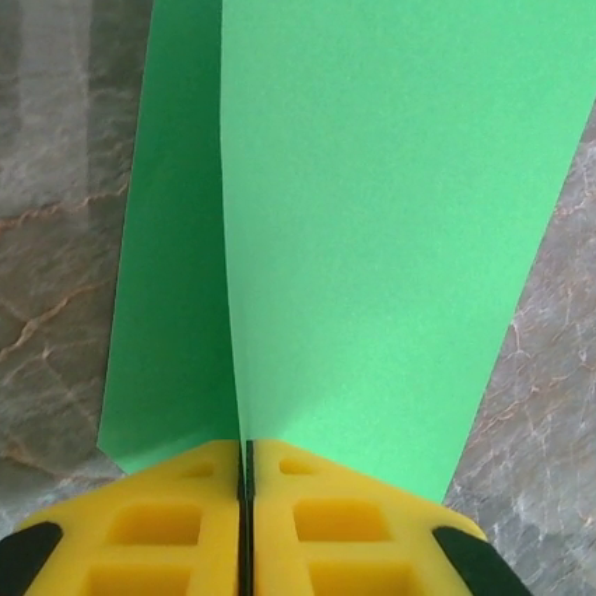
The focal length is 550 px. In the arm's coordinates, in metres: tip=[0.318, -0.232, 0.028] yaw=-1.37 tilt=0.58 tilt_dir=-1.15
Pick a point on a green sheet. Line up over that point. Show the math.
Green sheet: pixel (414, 70)
Going straight down, the gripper lands at: (211, 429)
Gap right in the picture ≈ 0.046 m
Gap up in the picture ≈ 0.063 m
Picture right, in the arm's axes = (cos(yaw), sin(yaw)) = (cos(-1.37), sin(-1.37)) = (0.199, -0.980)
Picture up, in the arm's axes = (-sin(yaw), cos(yaw)) = (0.980, 0.199)
Move = gap right · picture right + gap up · picture up = 0.046 · (0.199, -0.980) + 0.063 · (0.980, 0.199) = (0.071, -0.033) m
Target = tip + move = (0.318, -0.232) + (0.071, -0.033) = (0.389, -0.265) m
Length of the move = √(0.071² + (-0.033)²) = 0.078 m
Already lined up (within 0.02 m)? 0.078 ≥ 0.02, so no
